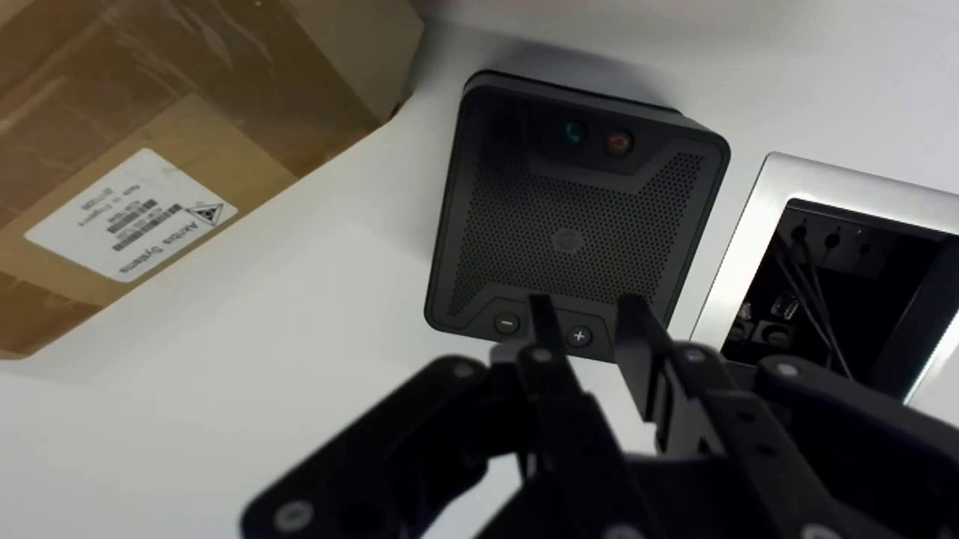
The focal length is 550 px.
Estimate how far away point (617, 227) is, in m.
0.247
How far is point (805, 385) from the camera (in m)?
0.113
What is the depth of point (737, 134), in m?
0.303
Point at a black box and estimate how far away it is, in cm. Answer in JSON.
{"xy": [575, 217], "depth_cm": 24.4}
